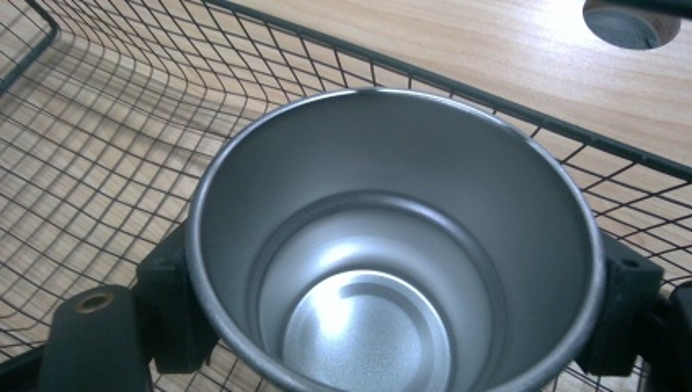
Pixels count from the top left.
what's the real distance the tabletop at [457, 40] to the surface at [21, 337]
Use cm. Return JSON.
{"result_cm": 26.9}

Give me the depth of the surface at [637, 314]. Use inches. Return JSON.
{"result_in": 2.6}

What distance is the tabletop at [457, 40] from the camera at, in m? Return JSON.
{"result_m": 0.206}

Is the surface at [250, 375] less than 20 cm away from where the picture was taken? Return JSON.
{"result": true}

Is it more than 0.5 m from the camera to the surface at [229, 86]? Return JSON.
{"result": false}

